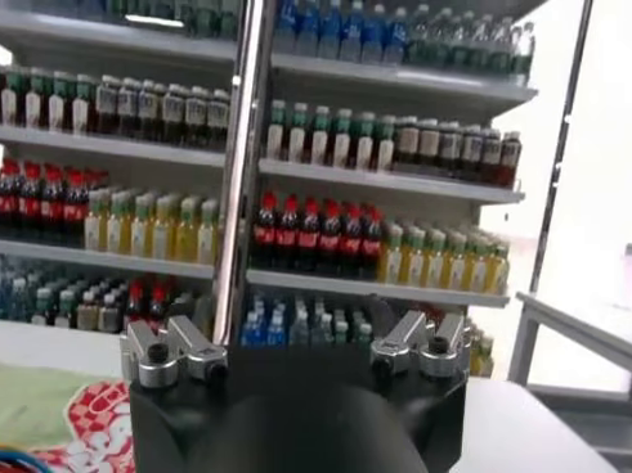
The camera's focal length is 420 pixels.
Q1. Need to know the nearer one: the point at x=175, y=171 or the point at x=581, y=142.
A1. I'd say the point at x=175, y=171.

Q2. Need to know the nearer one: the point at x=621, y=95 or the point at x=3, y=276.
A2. I'd say the point at x=3, y=276.

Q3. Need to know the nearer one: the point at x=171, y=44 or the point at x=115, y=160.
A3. I'd say the point at x=171, y=44.

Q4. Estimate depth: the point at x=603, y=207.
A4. 1.93 metres.

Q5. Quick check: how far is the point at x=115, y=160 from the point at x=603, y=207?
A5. About 2.08 metres, straight-line.

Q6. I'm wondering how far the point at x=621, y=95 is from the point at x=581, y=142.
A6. ~0.26 metres

